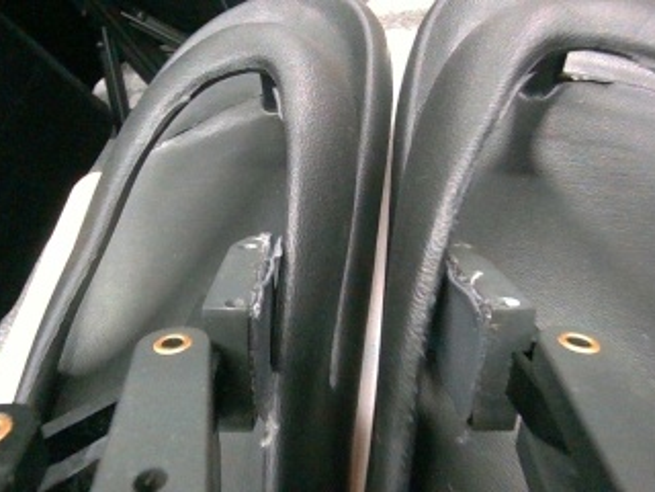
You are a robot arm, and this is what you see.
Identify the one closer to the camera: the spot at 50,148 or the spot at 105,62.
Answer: spot at 50,148
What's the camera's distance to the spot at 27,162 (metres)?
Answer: 1.033
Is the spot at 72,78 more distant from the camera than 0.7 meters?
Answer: yes
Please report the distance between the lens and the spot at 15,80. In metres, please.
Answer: 0.968
